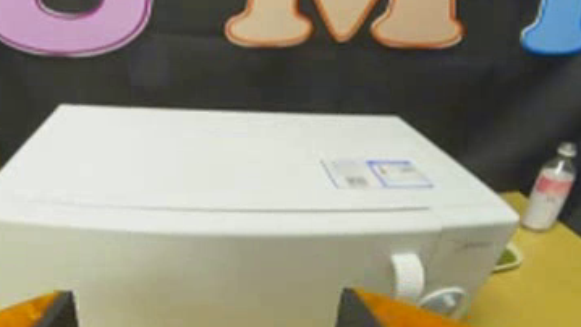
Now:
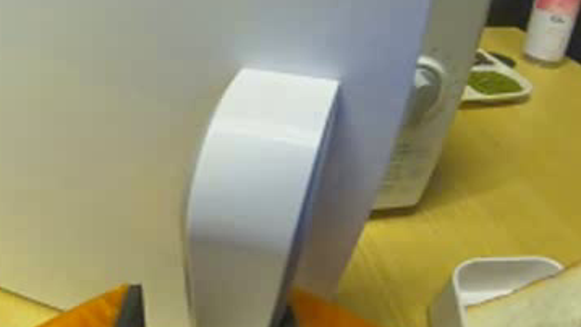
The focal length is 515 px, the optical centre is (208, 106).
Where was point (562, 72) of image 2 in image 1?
[550, 236]
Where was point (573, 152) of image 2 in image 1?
[552, 311]
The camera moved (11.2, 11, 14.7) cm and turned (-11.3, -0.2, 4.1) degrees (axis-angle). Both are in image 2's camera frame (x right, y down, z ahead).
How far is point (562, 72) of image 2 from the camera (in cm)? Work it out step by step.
Same point in image 1: (550, 236)
Lens distortion: too large to triangulate
Depth ≈ 57.4 cm
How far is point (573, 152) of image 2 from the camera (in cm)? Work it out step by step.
Same point in image 1: (552, 311)
Lens distortion: too large to triangulate
Depth ≈ 39.5 cm
